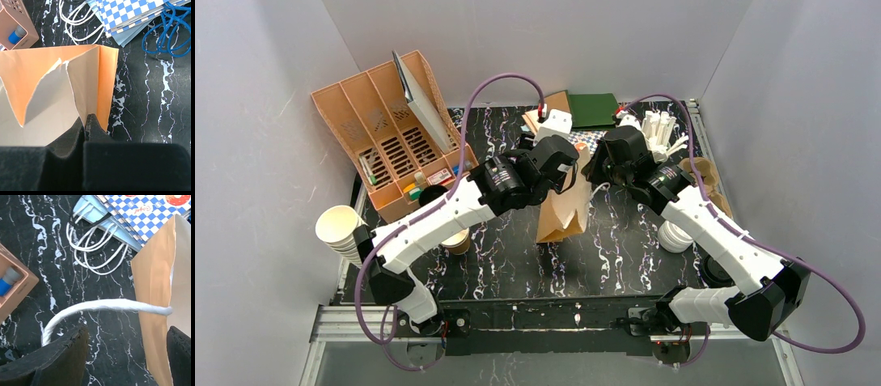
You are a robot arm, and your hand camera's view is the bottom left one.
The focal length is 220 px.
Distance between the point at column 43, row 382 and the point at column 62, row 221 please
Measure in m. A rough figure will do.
I get 0.49 m.
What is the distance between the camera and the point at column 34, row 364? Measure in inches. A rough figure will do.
Roughly 3 in from the viewpoint.
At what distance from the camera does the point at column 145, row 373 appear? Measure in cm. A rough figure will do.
41 cm.
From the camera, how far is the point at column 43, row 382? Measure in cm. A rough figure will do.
About 8 cm.
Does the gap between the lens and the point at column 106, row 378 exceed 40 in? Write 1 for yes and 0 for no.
0
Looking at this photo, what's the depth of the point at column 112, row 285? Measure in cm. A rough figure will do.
It's 46 cm away.
